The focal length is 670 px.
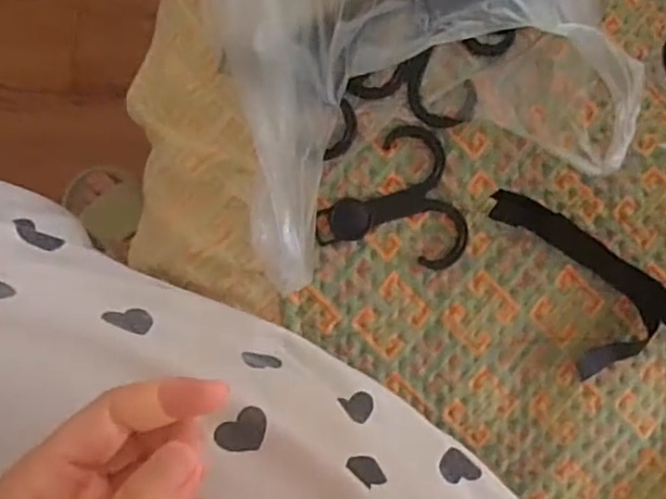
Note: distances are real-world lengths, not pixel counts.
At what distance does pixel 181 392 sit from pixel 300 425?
4.11 inches

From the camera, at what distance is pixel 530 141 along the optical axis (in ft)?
1.415

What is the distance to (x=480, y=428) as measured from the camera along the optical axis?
0.446 m

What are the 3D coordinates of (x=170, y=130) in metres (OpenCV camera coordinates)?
(-0.105, -0.079, 0.461)

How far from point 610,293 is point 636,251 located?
3.4 centimetres

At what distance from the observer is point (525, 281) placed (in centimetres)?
43.0

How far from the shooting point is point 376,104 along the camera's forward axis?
43.6 cm

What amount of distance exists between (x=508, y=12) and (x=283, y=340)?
0.219m

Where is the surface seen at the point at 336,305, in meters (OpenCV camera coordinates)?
(0.004, 0.036, 0.436)

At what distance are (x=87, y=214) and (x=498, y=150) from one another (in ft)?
2.257

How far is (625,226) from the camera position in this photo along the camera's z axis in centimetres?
42.6

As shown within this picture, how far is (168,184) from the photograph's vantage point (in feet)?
1.515

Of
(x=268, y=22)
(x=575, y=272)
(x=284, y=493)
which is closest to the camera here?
(x=284, y=493)

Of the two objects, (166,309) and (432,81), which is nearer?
(166,309)

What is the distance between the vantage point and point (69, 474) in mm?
241

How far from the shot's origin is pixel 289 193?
1.093 feet

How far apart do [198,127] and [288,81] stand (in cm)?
13.1

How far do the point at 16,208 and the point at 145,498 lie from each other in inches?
10.98

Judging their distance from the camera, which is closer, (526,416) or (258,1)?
(258,1)

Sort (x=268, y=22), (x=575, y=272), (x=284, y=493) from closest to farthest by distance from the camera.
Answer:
(x=284, y=493)
(x=268, y=22)
(x=575, y=272)

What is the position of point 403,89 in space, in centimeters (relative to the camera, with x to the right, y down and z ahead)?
(4.8, -10.5, 43.5)

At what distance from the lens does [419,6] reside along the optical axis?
33.9cm
